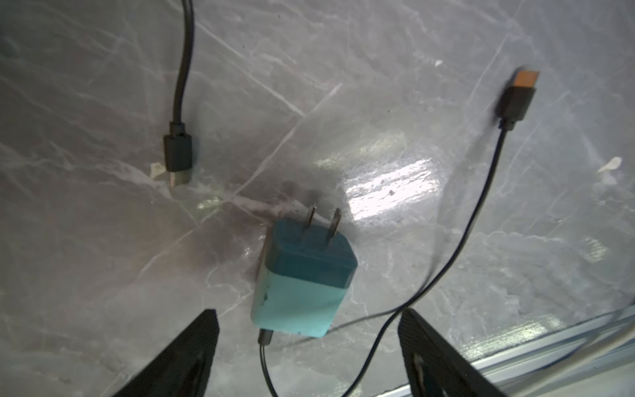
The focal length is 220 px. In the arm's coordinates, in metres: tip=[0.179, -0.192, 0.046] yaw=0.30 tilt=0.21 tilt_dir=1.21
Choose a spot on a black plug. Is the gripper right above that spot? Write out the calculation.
Black plug: at (177, 142)
Spot straight below the gripper: (308, 305)
Error right in the image ≈ -0.051 m
Error up in the image ≈ 0.069 m
Image right, in the arm's axes = (cos(yaw), sin(yaw)) = (cos(0.30), sin(0.30)) = (0.955, 0.296)
Image up, in the arm's axes = (-sin(yaw), cos(yaw)) = (-0.296, 0.955)
Move = error right × image right + error up × image up = -0.051 × (0.955, 0.296) + 0.069 × (-0.296, 0.955) = (-0.069, 0.051) m
Goal = tip + move = (0.179, -0.192) + (-0.069, 0.051) = (0.110, -0.141) m
Distance to move = √((-0.069)² + 0.051²) = 0.086 m
Lined up (within 0.02 m)? 0.086 ≥ 0.02, so no
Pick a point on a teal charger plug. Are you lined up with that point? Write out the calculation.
Teal charger plug: at (307, 268)
Spot straight below the gripper: (308, 305)
Error right in the image ≈ 0.000 m
Error up in the image ≈ 0.020 m
Image right, in the arm's axes = (cos(yaw), sin(yaw)) = (cos(0.30), sin(0.30)) = (0.955, 0.296)
Image up, in the arm's axes = (-sin(yaw), cos(yaw)) = (-0.296, 0.955)
Move = error right × image right + error up × image up = 0.000 × (0.955, 0.296) + 0.020 × (-0.296, 0.955) = (-0.006, 0.019) m
Goal = tip + move = (0.179, -0.192) + (-0.006, 0.019) = (0.173, -0.173) m
Distance to move = √((-0.006)² + 0.019²) = 0.01992 m
Lined up (within 0.02 m)? 0.01992 < 0.02, so yes
